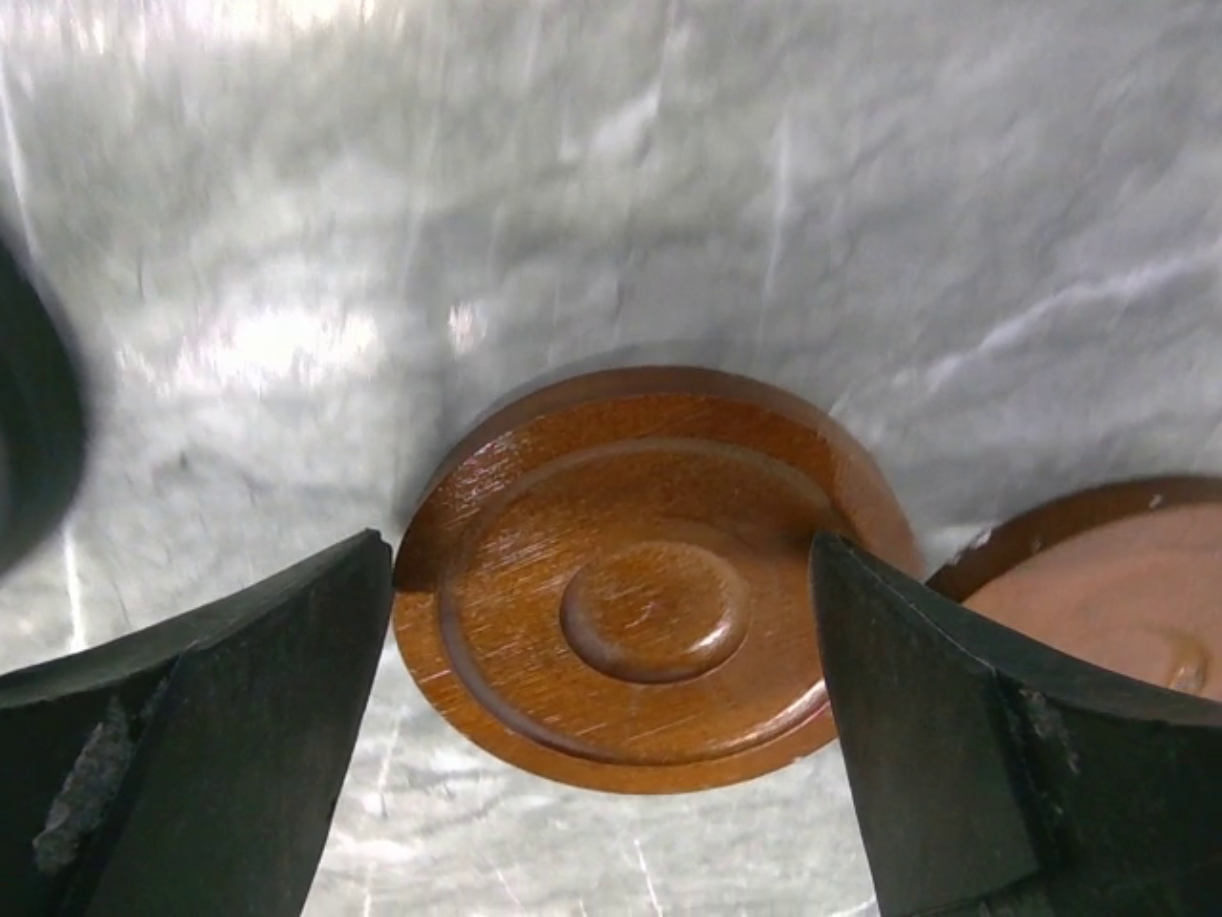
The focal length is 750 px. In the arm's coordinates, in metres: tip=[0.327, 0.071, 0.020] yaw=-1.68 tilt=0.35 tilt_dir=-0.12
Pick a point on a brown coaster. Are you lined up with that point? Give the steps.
Brown coaster: at (604, 616)
Where the gripper would land: (598, 548)
Offset right in the picture ≈ 0.001 m
Offset up in the picture ≈ -0.017 m
Picture right, in the arm's axes = (cos(yaw), sin(yaw)) = (cos(-1.68), sin(-1.68)) = (-0.109, -0.994)
Picture up, in the arm's axes = (-sin(yaw), cos(yaw)) = (0.994, -0.109)
Move = offset right × picture right + offset up × picture up = 0.001 × (-0.109, -0.994) + (-0.017) × (0.994, -0.109) = (-0.017, 0.001) m
Goal = tip + move = (0.327, 0.071) + (-0.017, 0.001) = (0.310, 0.072) m
Length of the move = √((-0.017)² + 0.001²) = 0.017 m
Lined up (within 0.02 m)? 0.017 < 0.02, so yes
